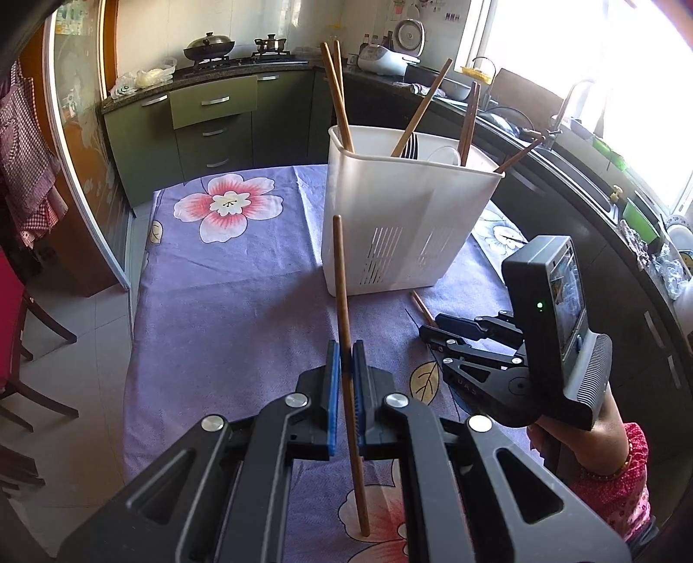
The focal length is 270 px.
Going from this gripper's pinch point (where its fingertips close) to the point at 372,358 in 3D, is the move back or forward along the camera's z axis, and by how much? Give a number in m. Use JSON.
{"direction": "forward", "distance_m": 0.109}

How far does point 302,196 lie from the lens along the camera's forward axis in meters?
0.38

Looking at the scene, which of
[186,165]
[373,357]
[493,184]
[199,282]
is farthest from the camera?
[186,165]

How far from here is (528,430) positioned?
13.5 cm

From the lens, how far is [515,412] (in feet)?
0.40

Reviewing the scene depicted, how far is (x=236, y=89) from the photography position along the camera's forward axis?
103.3 centimetres

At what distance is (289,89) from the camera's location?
1.25 metres

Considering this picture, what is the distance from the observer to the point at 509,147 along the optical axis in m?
0.61

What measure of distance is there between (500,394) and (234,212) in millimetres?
365

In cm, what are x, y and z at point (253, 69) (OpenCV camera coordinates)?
(-49.8, -117.4, 104.2)

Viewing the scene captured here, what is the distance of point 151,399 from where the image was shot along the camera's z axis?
6.95 inches

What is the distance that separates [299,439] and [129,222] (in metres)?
1.80

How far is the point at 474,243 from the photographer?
0.37m

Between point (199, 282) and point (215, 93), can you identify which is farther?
point (215, 93)

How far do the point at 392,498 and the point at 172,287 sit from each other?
0.984 ft

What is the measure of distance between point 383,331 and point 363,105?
47.54 inches

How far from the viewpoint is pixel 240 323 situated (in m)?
0.24

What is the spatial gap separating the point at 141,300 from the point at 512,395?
0.35m

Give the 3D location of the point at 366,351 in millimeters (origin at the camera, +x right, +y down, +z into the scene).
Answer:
(21, 63, 244)

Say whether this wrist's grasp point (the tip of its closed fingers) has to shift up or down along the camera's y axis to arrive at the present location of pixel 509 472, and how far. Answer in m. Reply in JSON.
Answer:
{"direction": "down", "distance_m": 0.017}

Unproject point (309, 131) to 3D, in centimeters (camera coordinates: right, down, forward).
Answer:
(-23.2, -102.2, 156.4)

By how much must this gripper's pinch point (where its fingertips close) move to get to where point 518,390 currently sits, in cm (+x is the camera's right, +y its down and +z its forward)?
(10.9, 3.2, 0.1)

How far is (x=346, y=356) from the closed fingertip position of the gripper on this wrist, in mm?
9

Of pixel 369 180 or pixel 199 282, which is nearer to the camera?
pixel 369 180

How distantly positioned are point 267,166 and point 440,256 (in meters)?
1.70

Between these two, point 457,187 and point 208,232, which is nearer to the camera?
point 457,187

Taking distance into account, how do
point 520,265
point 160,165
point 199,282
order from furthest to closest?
point 160,165 > point 199,282 > point 520,265
